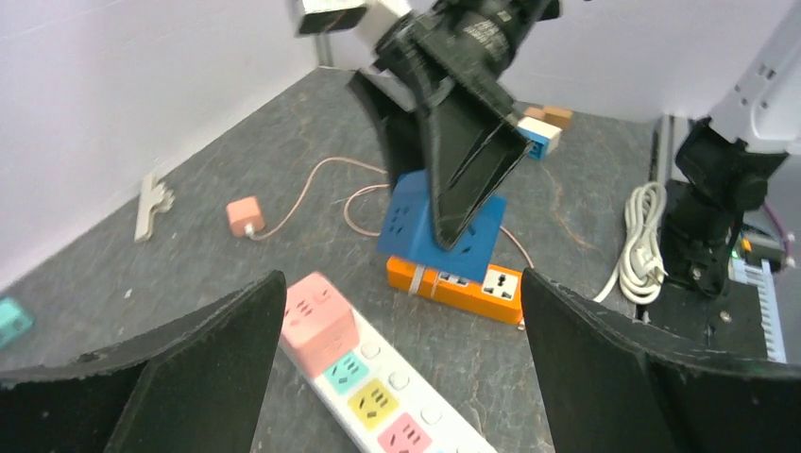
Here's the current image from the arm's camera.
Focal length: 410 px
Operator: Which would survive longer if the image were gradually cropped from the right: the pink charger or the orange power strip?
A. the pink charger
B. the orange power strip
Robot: A. the pink charger
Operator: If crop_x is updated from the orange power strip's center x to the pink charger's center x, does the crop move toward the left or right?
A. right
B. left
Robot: B. left
